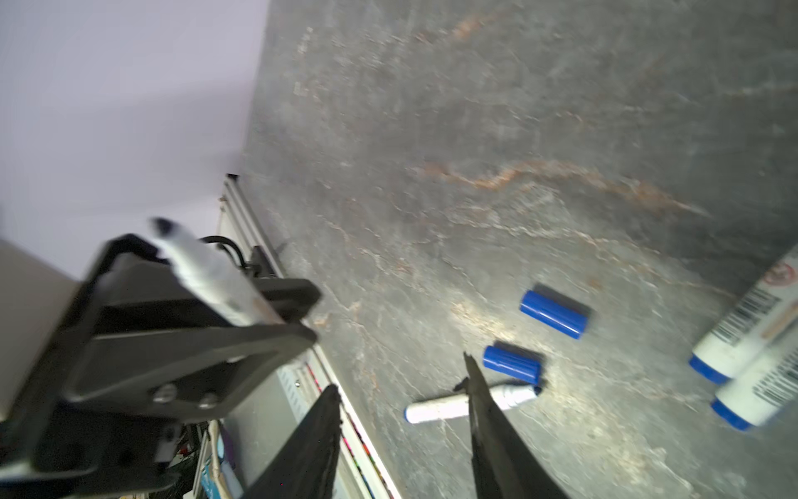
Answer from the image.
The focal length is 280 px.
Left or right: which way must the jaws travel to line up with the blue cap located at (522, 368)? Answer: right
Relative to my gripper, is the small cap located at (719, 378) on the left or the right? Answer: right
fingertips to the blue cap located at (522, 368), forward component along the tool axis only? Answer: about 2.4 inches
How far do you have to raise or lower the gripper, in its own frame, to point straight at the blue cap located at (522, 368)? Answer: 2.3 inches down
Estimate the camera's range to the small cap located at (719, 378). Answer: about 4.7 inches
